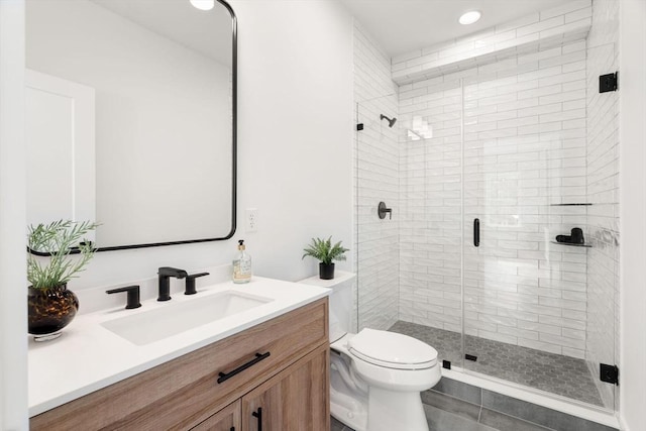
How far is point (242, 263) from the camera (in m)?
1.368
